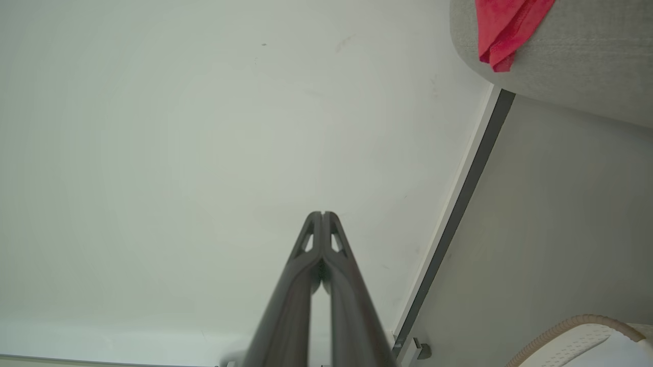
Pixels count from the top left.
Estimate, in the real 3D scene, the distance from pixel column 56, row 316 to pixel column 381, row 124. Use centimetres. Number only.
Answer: 130.7
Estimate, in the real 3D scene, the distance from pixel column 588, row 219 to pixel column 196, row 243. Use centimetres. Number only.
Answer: 93.2
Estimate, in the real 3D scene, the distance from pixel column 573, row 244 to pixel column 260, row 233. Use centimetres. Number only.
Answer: 73.1
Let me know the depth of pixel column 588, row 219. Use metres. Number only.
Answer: 0.422
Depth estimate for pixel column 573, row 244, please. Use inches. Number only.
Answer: 17.5
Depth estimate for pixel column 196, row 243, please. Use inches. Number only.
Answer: 29.8
